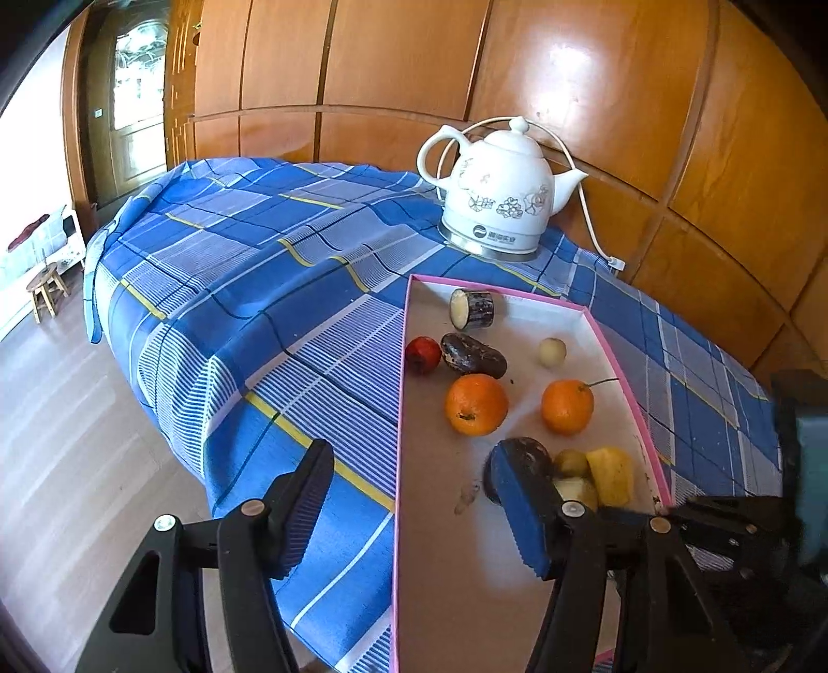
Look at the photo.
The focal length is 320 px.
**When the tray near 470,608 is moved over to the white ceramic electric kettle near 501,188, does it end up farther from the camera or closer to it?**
farther

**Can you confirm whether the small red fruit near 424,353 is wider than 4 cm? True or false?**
false

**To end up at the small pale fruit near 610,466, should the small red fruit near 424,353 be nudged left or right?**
right

